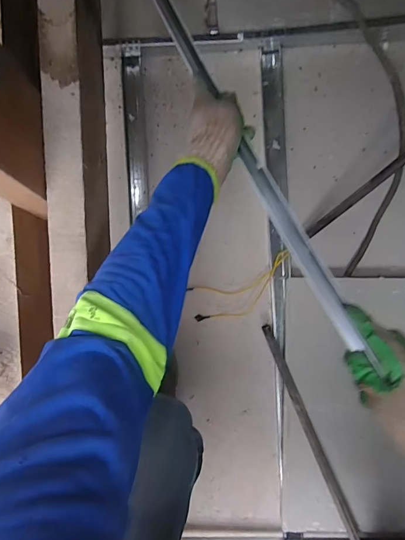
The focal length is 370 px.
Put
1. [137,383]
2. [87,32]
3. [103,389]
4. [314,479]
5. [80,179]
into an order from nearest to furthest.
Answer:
[103,389] → [137,383] → [80,179] → [87,32] → [314,479]

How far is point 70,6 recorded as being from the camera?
423mm

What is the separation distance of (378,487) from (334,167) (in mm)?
771

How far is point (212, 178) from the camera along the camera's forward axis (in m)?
0.426

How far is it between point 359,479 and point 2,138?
39.28 inches

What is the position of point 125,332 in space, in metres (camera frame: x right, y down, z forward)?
(-0.063, 0.051, 0.296)

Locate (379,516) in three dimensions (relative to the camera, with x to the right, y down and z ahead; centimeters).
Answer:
(41.5, 58.1, 83.3)

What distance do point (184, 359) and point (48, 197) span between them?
1.882ft

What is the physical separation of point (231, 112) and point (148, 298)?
0.261m

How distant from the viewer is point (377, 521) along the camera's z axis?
2.728ft

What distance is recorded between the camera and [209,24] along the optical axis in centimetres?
89.5

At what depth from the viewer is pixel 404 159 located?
0.803 meters

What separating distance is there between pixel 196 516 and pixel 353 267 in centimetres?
72.1

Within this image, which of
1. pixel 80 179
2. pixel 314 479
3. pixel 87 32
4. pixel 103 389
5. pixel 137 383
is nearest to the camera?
pixel 103 389

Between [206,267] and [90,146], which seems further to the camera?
[206,267]

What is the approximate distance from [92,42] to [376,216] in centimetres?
71.2

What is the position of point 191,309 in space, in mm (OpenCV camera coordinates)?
(-27, 99, 889)

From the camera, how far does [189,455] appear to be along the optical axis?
0.371 metres

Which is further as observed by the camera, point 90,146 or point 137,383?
point 90,146

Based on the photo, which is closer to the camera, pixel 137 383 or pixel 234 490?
pixel 137 383

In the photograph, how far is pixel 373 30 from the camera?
892 millimetres

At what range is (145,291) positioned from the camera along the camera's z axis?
1.106 feet

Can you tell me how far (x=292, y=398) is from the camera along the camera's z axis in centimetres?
84.5
